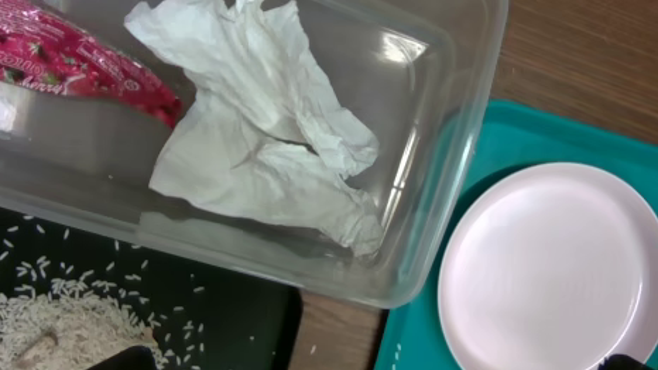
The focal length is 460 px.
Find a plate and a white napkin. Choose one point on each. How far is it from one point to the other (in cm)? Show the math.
Plate: at (555, 280), depth ≈ 35.7 cm
White napkin: at (232, 165), depth ≈ 29.7 cm
Offset in the image plane ≈ 24.7 cm
Depth offset = 35.7 - 29.7 = 6.0 cm
Total distance = √(offset in the image plane² + depth offset²) = √(24.7² + 6.0²) = 25.4 cm
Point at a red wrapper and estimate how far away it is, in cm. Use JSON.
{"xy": [6, 38], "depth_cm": 27.2}
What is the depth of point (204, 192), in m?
0.296
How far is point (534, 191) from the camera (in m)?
0.348
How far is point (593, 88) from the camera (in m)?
0.359
